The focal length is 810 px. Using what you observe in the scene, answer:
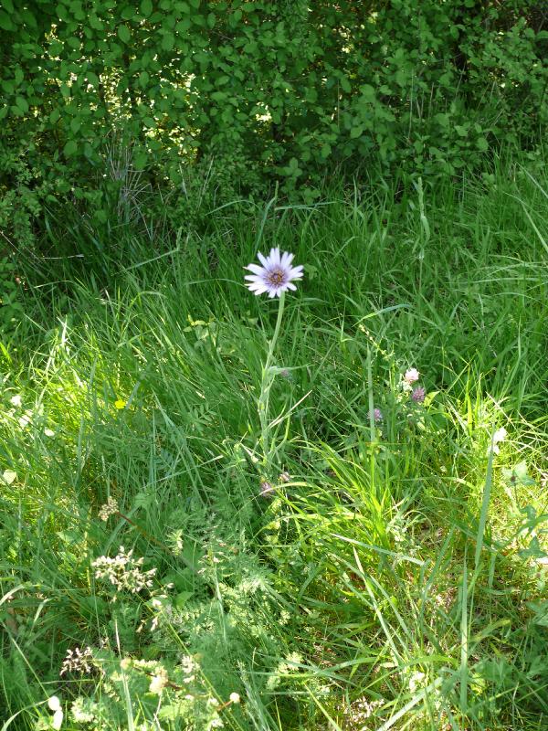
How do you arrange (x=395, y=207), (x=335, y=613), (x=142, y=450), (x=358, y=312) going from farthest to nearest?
(x=395, y=207) → (x=358, y=312) → (x=142, y=450) → (x=335, y=613)

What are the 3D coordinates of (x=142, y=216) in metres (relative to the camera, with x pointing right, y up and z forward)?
(-0.59, 0.67, 3.61)

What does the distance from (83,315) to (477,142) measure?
6.49 feet

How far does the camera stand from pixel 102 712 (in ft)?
5.30

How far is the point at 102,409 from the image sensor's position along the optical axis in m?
2.47

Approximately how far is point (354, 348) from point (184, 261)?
3.23 ft

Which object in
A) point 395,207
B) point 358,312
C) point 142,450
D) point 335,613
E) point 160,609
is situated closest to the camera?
point 160,609

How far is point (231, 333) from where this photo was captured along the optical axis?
2730 mm

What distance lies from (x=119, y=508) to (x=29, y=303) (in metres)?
1.44

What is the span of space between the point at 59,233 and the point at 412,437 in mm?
2058

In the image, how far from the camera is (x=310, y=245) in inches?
130

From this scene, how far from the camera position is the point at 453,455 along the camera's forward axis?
225 cm

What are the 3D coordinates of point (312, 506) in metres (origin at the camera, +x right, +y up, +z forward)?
(0.10, -0.36, 2.06)

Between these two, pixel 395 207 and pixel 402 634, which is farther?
pixel 395 207

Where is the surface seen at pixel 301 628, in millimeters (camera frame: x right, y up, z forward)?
(66, -622, 1912)

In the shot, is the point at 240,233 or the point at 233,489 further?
the point at 240,233

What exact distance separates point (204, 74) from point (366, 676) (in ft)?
8.46

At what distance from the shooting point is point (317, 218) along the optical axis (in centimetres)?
354

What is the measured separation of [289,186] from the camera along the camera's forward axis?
358cm

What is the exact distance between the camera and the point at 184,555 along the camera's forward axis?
1.97 metres

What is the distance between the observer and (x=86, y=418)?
95.1 inches

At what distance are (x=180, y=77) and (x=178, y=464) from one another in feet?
6.22
